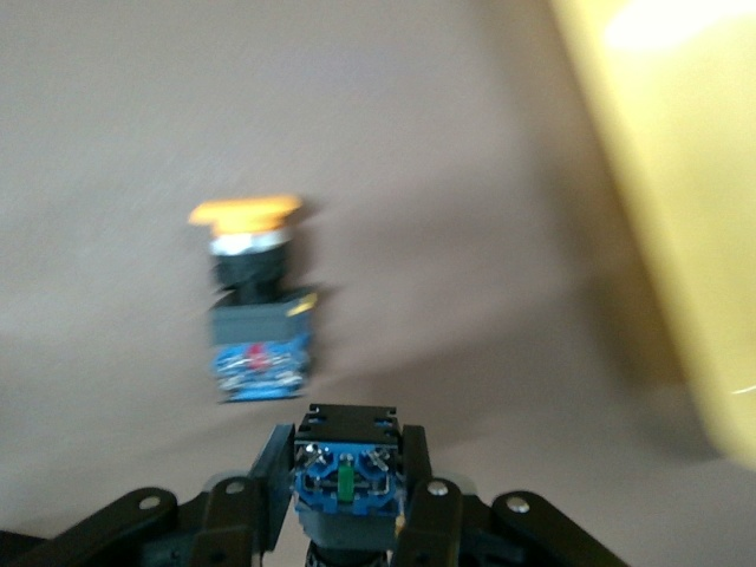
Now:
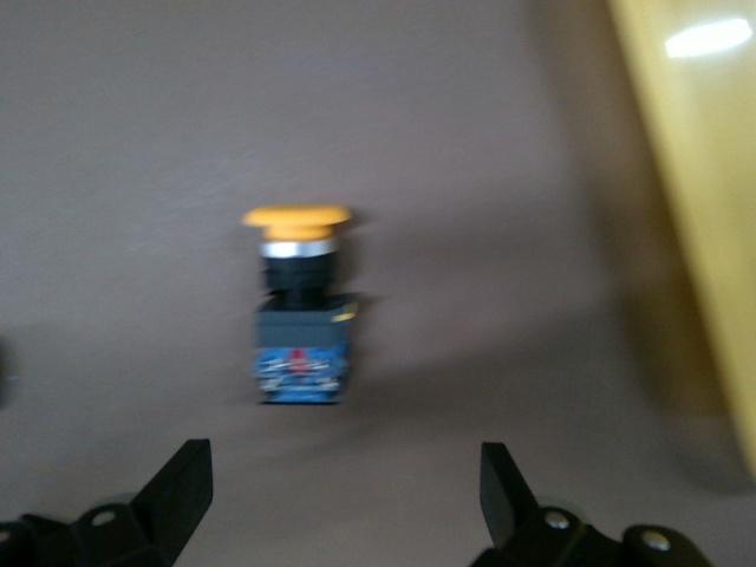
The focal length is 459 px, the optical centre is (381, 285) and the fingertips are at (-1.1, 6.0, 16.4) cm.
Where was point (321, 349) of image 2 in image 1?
[280, 342]
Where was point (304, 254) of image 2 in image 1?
[255, 247]
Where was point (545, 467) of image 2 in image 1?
[515, 449]
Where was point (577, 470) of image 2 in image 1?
[547, 450]
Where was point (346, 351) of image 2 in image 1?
[307, 343]
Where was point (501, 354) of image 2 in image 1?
[465, 340]
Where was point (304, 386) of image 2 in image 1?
[265, 382]
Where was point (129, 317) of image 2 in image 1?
[85, 323]
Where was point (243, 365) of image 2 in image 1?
[203, 365]
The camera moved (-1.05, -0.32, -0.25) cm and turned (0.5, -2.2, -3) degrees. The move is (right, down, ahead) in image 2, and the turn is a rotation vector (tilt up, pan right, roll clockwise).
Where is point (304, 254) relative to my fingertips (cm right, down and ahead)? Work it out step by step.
In image 1: (255, 247)
Lens distortion: small
With the camera's turn undone = (255, 247) rotated by (-0.5, 2.2, 3) degrees = (276, 245)
Disparity in x = 276 - 304 = -28 px
Pixels from centre = 276 - 381 = -105 px
Depth = (focal length * move right - pixels from centre * move ahead) / disparity = (459 * (-1.05) - (-105) * (-0.25)) / (-28) = (-481.95 - 26.25) / (-28) = -508.2 / (-28) = 18.1 cm
Right of the camera = (x - centre x) * depth / focal length = (304 - 381) * 18.1 / 459 = -3.0 cm
Down from the camera = (y - centre y) * depth / focal length = (254 - 285) * 18.1 / 459 = -1.2 cm
From the fingertips = (right, down, depth) - fingertips = (-3.0, -1.2, 18.1) - (-1.1, 6.0, 16.4) = (-1.9, -7.2, 1.7) cm
Between the fingers? no
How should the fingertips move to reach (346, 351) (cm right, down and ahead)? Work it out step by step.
In image 1: (307, 343)
Lens distortion: small
With the camera's turn undone = (307, 343) rotated by (-0.5, 2.2, 3) degrees = (322, 343)
Disparity in x = 322 - 346 = -24 px
Pixels from centre = 322 - 381 = -59 px
Depth = (focal length * move right - pixels from centre * move ahead) / disparity = (459 * (-1.05) - (-59) * (-0.25)) / (-24) = (-481.95 - 14.75) / (-24) = -496.7 / (-24) = 20.7 cm
Right of the camera = (x - centre x) * depth / focal length = (346 - 381) * 20.7 / 459 = -1.6 cm
Down from the camera = (y - centre y) * depth / focal length = (351 - 285) * 20.7 / 459 = 3.0 cm
From the fingertips = (right, down, depth) - fingertips = (-1.6, 3.0, 20.7) - (-1.1, 6.0, 16.4) = (-0.5, -3.0, 4.3) cm
Between the fingers? no
